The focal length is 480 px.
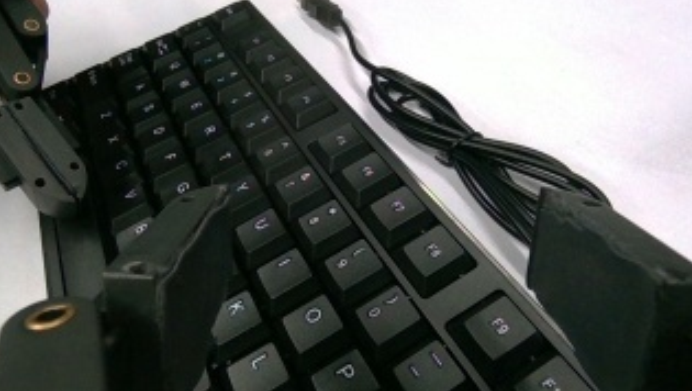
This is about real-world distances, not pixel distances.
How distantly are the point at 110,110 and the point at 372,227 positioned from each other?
0.460 ft

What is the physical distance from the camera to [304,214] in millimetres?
162

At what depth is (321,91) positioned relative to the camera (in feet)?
0.658

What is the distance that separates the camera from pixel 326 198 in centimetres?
16.3

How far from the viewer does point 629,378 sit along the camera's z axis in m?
0.069

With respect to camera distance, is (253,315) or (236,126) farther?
(236,126)

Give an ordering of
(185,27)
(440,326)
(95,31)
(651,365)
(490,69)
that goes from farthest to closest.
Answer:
(95,31) → (185,27) → (490,69) → (440,326) → (651,365)

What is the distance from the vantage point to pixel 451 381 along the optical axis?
119 millimetres

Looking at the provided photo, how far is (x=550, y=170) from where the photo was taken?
16.8 centimetres

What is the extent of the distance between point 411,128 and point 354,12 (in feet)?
0.376

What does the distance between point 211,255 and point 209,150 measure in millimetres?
112

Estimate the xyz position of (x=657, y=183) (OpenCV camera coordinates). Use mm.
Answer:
(110, -4, 171)

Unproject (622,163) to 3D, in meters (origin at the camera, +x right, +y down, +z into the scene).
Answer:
(0.103, -0.012, 0.179)

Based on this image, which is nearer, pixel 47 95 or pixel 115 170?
pixel 115 170

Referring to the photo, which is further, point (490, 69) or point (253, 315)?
point (490, 69)

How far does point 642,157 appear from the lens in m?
0.180

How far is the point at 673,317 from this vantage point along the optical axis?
0.063 m

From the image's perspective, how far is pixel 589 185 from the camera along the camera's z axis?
0.160 m

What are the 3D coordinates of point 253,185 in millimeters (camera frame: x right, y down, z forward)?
(-33, -4, 170)

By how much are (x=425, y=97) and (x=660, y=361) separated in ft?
0.503

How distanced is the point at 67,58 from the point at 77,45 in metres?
0.014

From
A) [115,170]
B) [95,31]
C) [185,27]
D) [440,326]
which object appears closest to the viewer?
[440,326]

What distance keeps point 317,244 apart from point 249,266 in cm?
2.3
